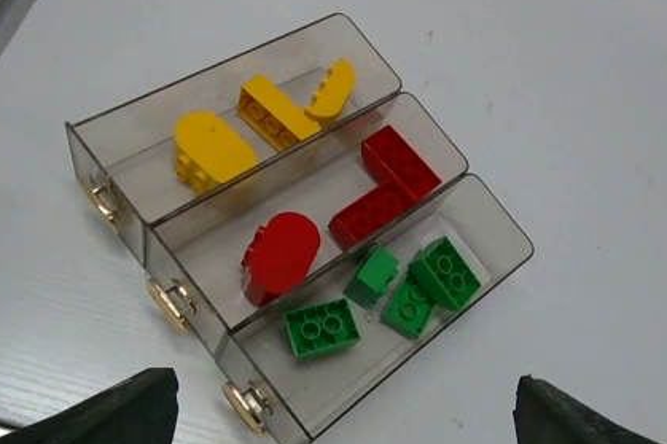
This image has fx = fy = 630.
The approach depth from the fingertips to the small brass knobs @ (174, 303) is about 16.5 cm.
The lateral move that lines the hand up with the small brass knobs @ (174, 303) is 11.4 cm to the left.
